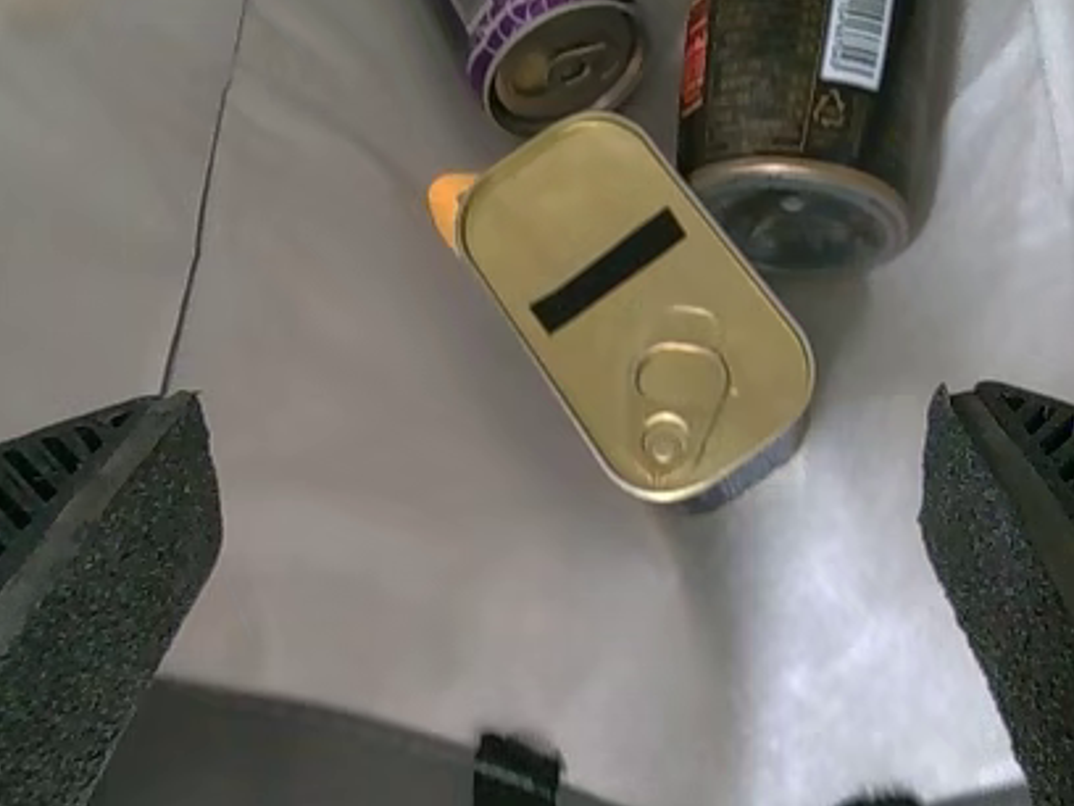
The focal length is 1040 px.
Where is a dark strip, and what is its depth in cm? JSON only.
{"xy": [656, 235], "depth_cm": 25.7}
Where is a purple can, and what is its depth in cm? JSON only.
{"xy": [540, 17], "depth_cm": 28.3}
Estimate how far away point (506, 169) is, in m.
0.27
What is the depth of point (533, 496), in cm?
24.3
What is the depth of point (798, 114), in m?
0.24
